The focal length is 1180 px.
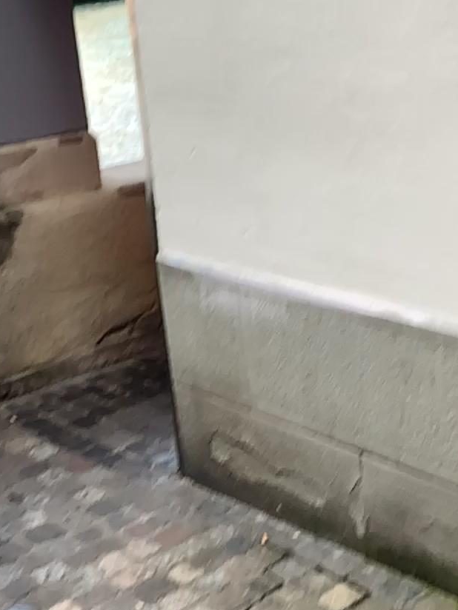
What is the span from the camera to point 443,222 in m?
2.54

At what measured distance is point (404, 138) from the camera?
2.58m

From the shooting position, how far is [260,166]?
3014 mm

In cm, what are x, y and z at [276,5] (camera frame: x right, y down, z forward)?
(11, -70, 281)

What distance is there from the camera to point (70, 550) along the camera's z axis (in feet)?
10.6

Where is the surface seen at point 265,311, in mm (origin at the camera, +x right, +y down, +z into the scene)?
(97, 17, 3099)

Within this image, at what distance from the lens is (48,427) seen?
162 inches

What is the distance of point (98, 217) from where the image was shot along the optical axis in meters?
4.53

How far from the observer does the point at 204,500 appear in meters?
3.46

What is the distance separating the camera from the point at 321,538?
3.12 m

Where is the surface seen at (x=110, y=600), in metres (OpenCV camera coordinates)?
(-0.30, 0.74, 2.95)

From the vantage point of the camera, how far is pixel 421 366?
269 cm
